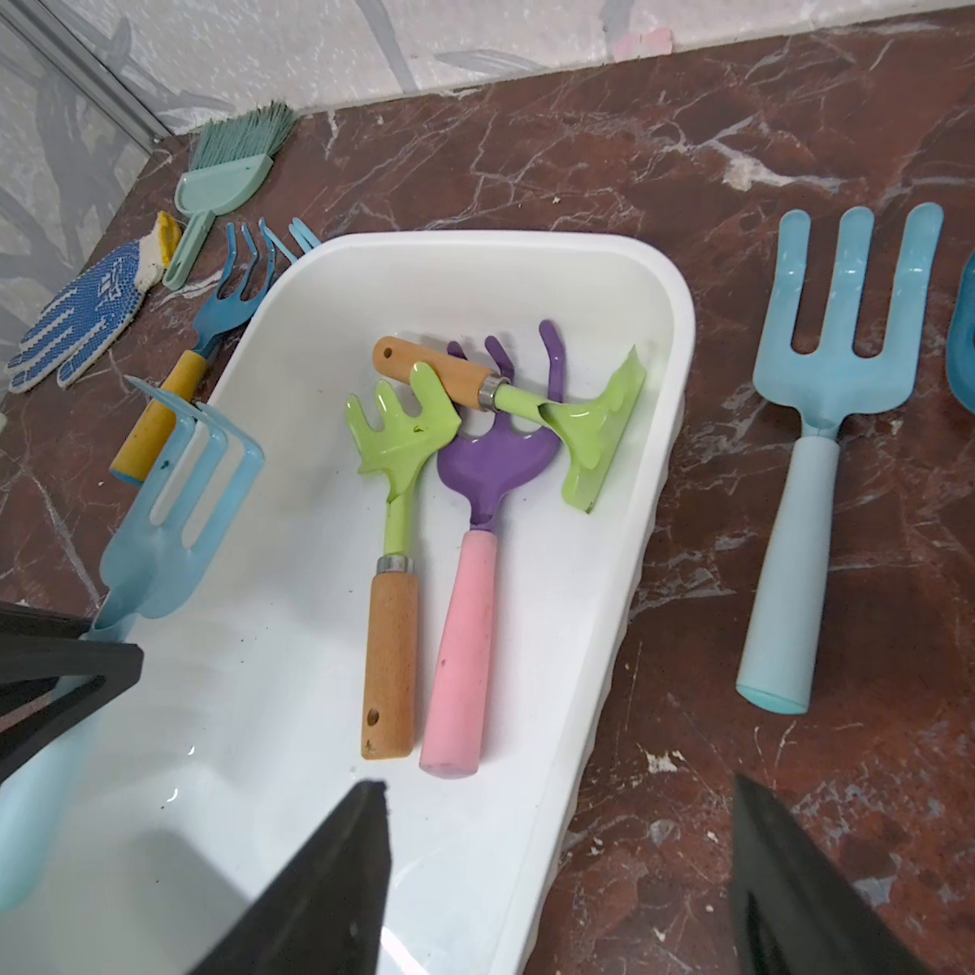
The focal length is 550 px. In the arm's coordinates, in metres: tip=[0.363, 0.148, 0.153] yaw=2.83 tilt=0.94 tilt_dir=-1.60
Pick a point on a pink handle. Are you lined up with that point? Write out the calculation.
Pink handle: pixel (465, 591)
Spot straight below the gripper: (686, 777)
Gap right in the picture ≈ -0.092 m
Gap up in the picture ≈ 0.073 m
Picture right, in the arm's axes = (cos(yaw), sin(yaw)) = (cos(2.83), sin(2.83)) = (-0.952, 0.307)
Picture up, in the arm's axes = (-sin(yaw), cos(yaw)) = (-0.307, -0.952)
Move = gap right · picture right + gap up · picture up = -0.092 · (-0.952, 0.307) + 0.073 · (-0.307, -0.952) = (0.065, -0.098) m
New position = tip + move = (0.363, 0.148) + (0.065, -0.098) = (0.428, 0.050) m
Distance to move = √(0.065² + (-0.098)²) = 0.118 m
Lined up (within 0.02 m)? 0.118 ≥ 0.02, so no
